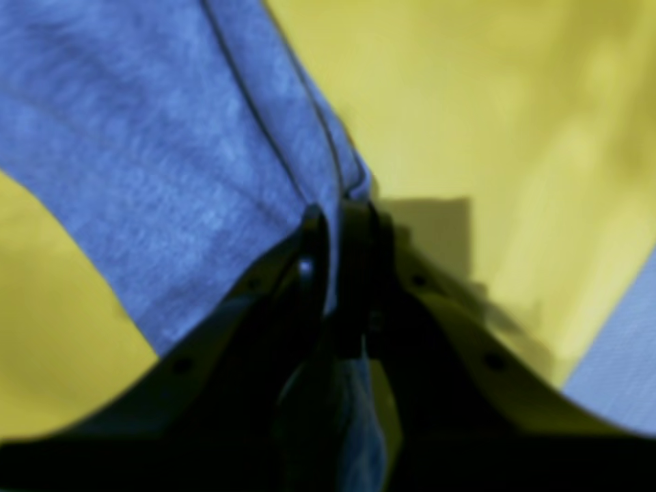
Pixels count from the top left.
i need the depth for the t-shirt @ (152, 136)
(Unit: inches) 5.1 inches
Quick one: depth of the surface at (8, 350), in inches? 6.6 inches
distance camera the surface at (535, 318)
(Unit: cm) 14.7 centimetres
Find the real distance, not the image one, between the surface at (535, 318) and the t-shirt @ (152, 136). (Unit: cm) 15.9 centimetres
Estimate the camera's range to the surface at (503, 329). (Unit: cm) 14.9 centimetres
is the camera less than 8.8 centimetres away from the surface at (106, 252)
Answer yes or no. no
